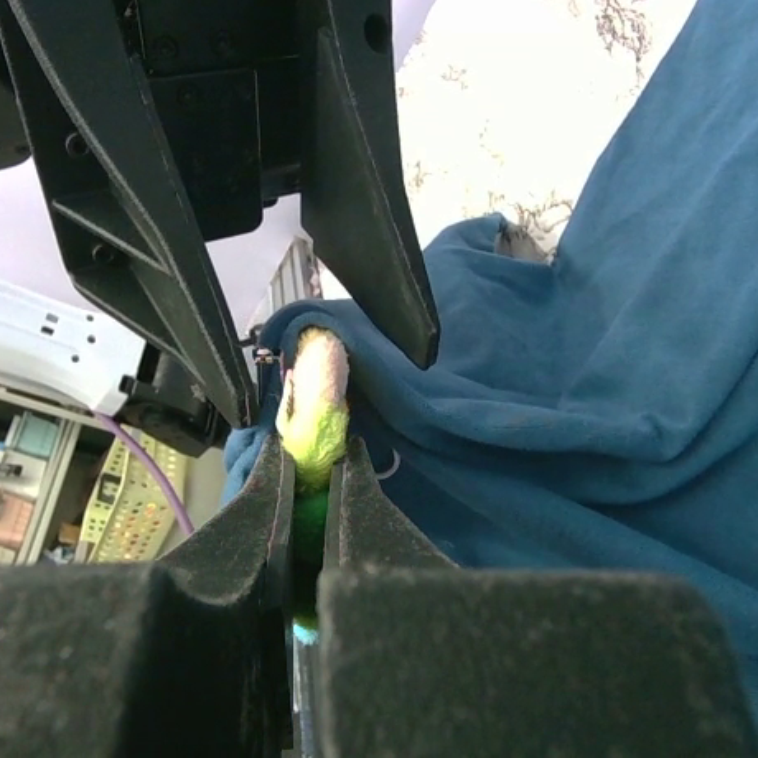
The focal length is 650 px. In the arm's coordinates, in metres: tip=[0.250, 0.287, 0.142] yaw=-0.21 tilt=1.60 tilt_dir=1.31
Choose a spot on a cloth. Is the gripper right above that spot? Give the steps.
Cloth: pixel (648, 402)
Going straight down, the gripper lands at: (325, 451)
Offset right in the picture ≈ 0.021 m
Offset up in the picture ≈ 0.045 m
Picture right, in the arm's axes = (cos(yaw), sin(yaw)) = (cos(-0.21), sin(-0.21)) = (0.978, -0.208)
Picture up, in the arm's axes = (-sin(yaw), cos(yaw)) = (0.208, 0.978)
Move = offset right · picture right + offset up · picture up = 0.021 · (0.978, -0.208) + 0.045 · (0.208, 0.978) = (0.030, 0.040) m
Target = tip + move = (0.250, 0.287) + (0.030, 0.040) = (0.280, 0.327) m
Length of the move = √(0.030² + 0.040²) = 0.050 m
Lined up (within 0.02 m)? 0.050 ≥ 0.02, so no
